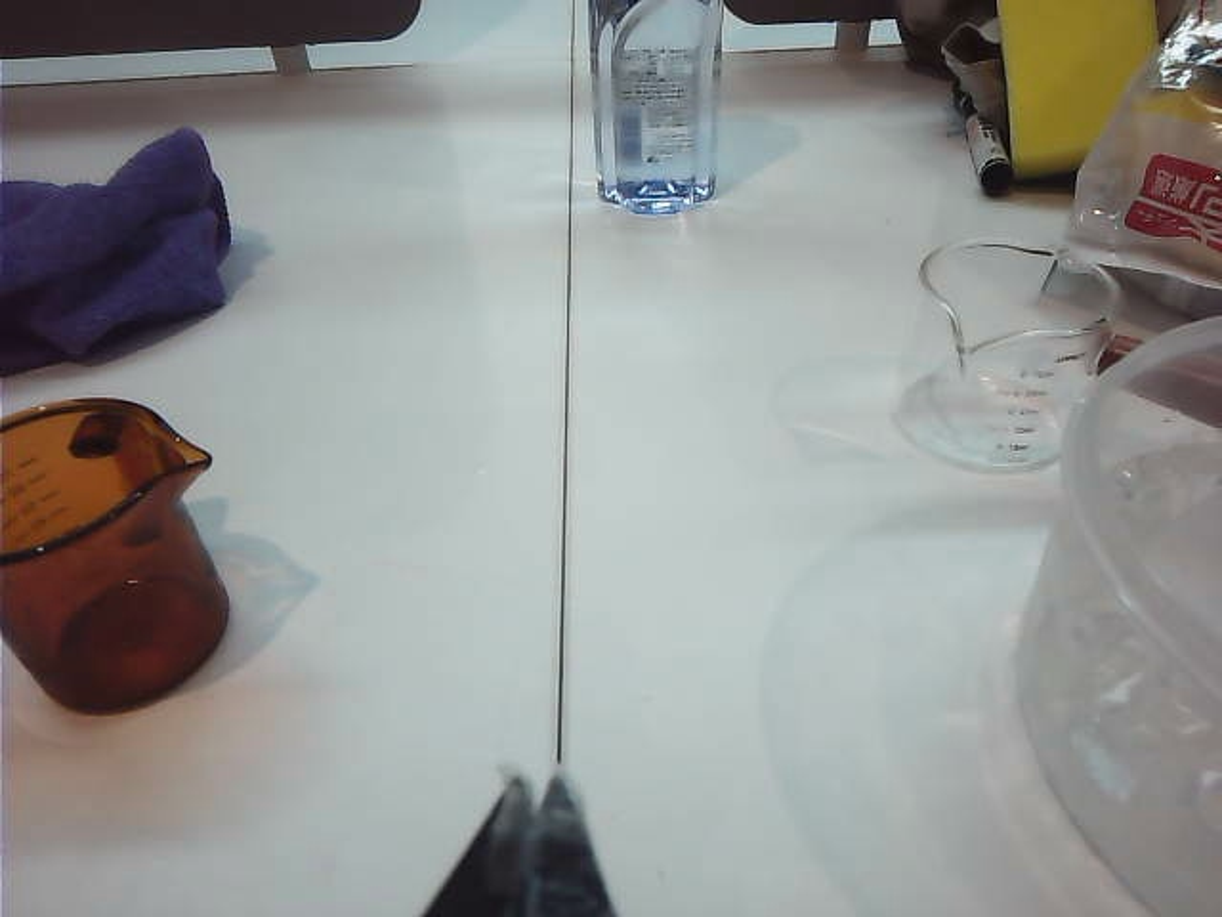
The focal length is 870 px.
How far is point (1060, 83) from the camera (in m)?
0.42
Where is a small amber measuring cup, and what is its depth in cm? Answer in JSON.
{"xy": [111, 593], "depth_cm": 20.7}
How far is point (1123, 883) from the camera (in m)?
0.18
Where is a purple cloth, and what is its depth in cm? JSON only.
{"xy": [111, 258], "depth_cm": 35.2}
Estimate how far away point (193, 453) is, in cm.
21.4
